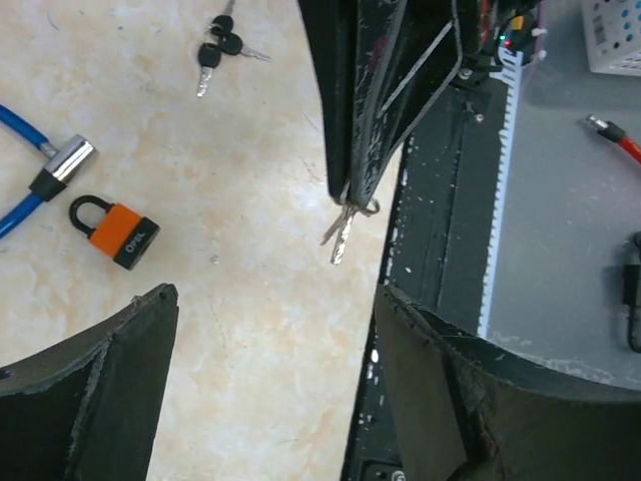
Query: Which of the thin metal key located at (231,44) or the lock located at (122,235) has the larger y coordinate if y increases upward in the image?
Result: The thin metal key.
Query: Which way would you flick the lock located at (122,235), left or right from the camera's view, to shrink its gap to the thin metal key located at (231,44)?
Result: Right.
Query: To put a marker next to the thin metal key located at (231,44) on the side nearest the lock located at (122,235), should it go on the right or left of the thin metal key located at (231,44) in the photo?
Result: Left.
